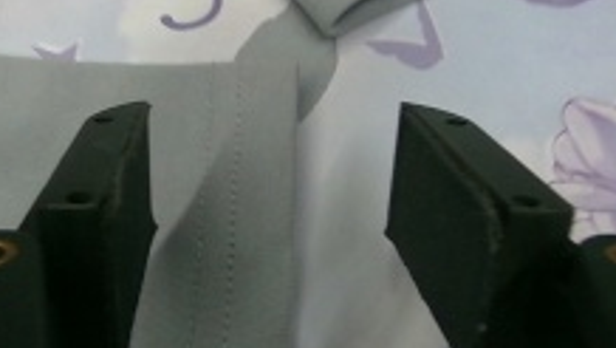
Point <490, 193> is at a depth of 8 cm.
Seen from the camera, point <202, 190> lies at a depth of 12 cm.
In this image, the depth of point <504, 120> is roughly 13 cm.
